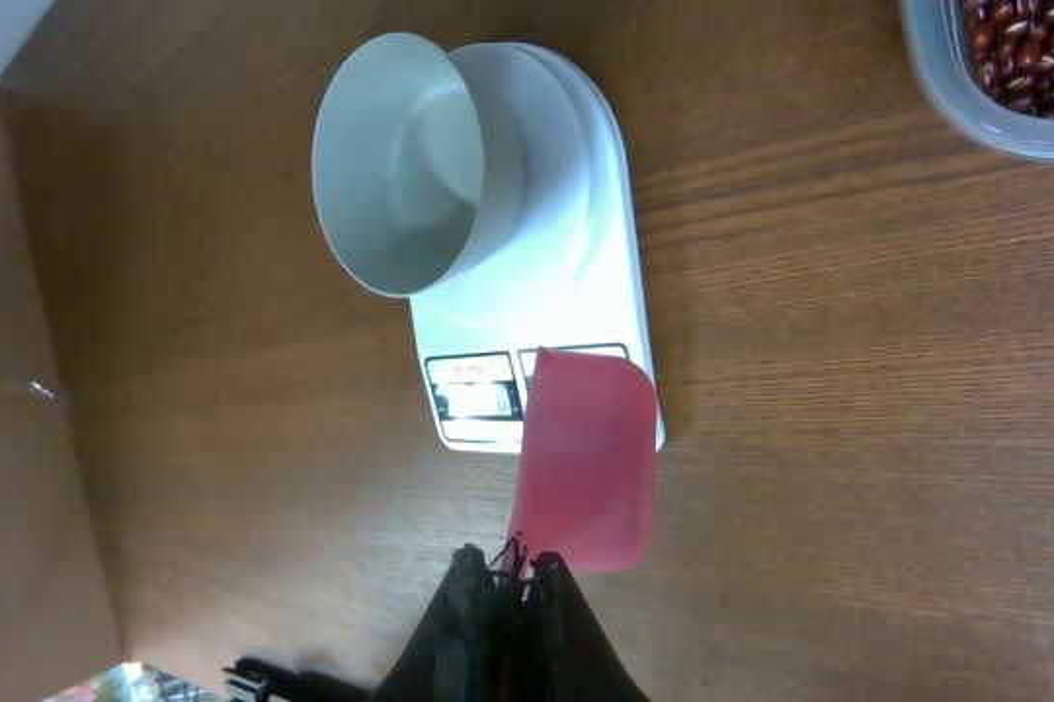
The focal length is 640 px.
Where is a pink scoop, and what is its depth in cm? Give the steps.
Position in the image: (580, 517)
Edges: (522, 455), (655, 472)
Size in the image = √((655 − 522)² + (472 − 455)²) = 134 px
True size ≈ 2.4 cm
Depth = focal length × true size / size in the image = 640 × 2.4 / 134 = 11.5 cm
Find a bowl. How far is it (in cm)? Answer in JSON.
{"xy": [416, 153], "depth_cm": 34.6}
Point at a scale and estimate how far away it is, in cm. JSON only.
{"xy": [551, 295], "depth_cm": 32.7}
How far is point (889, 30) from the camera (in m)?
0.246
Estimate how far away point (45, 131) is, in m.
0.768
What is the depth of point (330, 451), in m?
0.511
